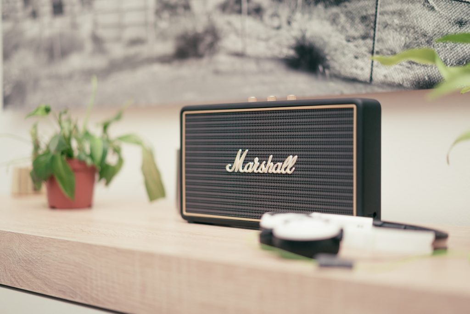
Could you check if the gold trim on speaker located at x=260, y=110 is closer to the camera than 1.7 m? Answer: Yes
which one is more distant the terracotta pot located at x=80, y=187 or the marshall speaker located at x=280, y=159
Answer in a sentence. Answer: Seen from the camera, of the terracotta pot located at x=80, y=187 and the marshall speaker located at x=280, y=159 the further one is the terracotta pot.
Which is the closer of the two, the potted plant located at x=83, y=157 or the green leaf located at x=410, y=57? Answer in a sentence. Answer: Comparing the potted plant located at x=83, y=157 and the green leaf located at x=410, y=57, the smaller distance from the camera belongs to the green leaf.
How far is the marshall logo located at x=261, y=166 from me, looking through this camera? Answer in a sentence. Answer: From the lens, the marshall logo located at x=261, y=166 is about 0.798 m away.
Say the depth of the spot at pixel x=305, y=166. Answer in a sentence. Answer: The camera is separated from the spot at pixel x=305, y=166 by 0.770 m.
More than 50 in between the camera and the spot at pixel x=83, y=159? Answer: No
